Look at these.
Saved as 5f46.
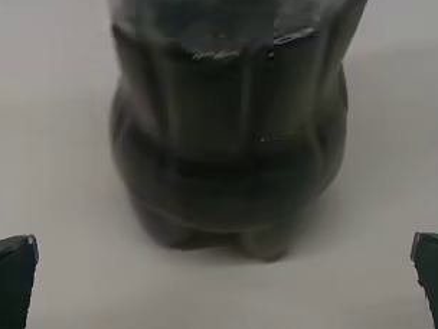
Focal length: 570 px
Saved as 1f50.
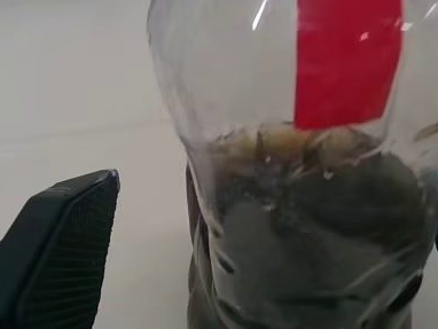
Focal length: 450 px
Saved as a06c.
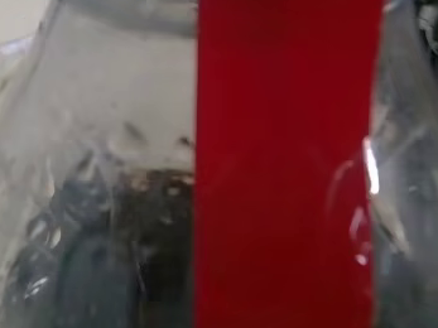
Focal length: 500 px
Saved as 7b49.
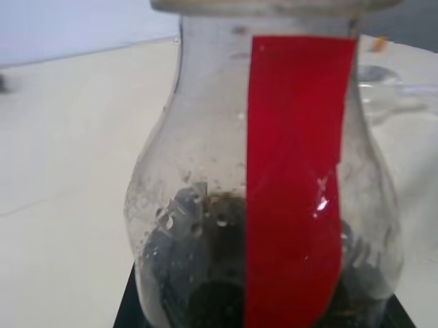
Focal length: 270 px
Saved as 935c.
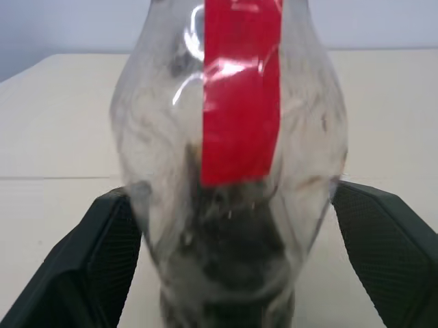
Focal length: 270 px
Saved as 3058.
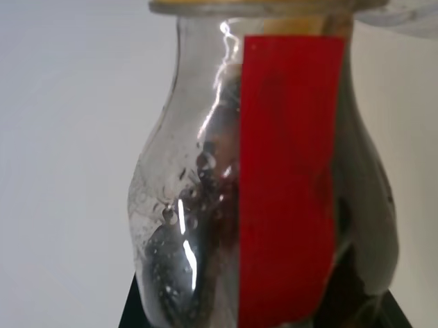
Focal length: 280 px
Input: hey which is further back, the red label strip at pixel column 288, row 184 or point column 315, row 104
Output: Point column 315, row 104
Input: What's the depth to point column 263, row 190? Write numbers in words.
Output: Eight centimetres
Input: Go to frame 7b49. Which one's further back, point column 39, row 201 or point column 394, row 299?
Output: Point column 39, row 201
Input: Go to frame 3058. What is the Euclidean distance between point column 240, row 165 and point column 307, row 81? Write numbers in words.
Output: Four centimetres
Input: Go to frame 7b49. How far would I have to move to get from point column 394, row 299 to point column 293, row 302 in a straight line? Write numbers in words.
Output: Three centimetres
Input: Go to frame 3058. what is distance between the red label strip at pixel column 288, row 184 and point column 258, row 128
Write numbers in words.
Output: Two centimetres
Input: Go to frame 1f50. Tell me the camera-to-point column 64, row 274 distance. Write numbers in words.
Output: Seven centimetres
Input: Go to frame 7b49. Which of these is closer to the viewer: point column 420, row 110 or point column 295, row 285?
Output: Point column 295, row 285
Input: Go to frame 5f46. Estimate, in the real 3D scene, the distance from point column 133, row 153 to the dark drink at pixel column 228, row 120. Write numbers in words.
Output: Three centimetres
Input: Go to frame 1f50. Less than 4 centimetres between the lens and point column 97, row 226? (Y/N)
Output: N
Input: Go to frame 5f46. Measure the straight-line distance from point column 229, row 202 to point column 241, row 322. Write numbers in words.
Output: Three centimetres
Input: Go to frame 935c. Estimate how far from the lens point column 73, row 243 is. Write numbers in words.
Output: Six centimetres
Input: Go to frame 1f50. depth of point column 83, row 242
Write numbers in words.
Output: Eight centimetres
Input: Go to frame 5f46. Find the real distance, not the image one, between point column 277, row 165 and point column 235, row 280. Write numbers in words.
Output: Three centimetres
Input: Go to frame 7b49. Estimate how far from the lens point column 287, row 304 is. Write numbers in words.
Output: Six centimetres
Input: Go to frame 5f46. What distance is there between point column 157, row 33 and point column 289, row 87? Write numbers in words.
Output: Three centimetres
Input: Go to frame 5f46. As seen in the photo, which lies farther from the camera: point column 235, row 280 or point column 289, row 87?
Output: Point column 235, row 280
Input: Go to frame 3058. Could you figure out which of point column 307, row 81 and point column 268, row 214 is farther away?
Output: Point column 307, row 81
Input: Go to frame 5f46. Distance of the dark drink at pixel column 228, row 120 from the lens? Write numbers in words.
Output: Eleven centimetres
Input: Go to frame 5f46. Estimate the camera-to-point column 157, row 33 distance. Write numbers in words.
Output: Ten centimetres
